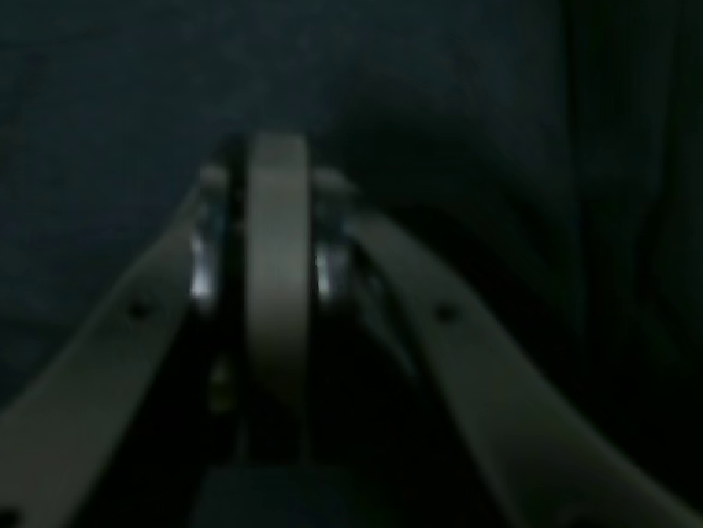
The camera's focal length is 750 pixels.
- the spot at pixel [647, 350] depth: 15.0 cm
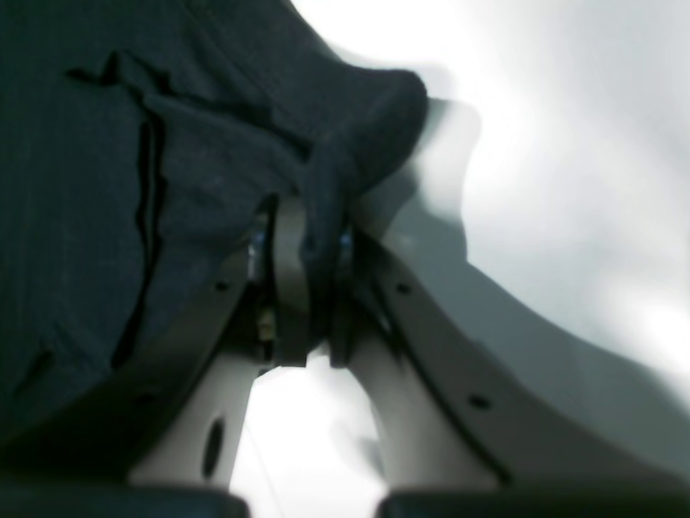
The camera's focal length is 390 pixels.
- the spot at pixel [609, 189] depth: 8.5 cm
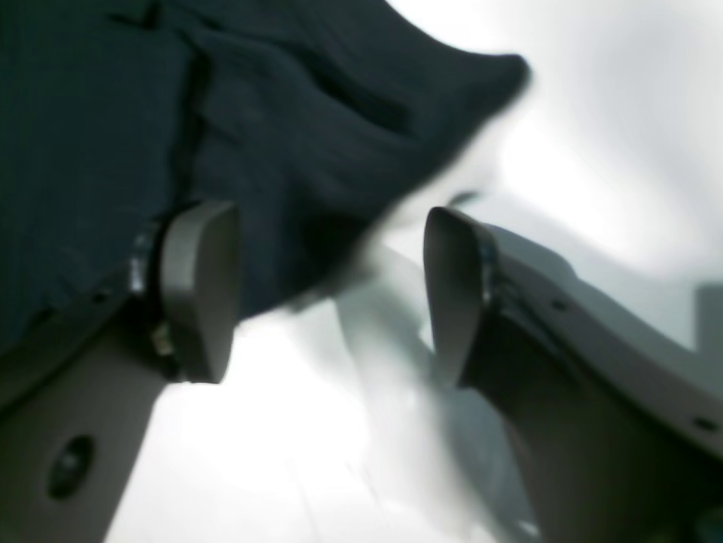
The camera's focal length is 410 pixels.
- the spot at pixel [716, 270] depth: 9.5 cm
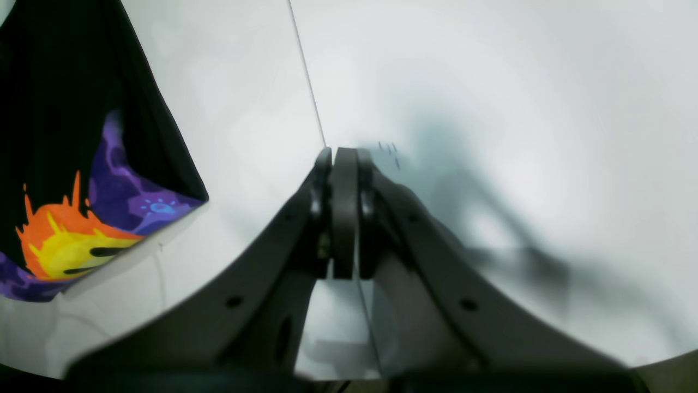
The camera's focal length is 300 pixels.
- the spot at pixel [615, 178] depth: 12.6 cm
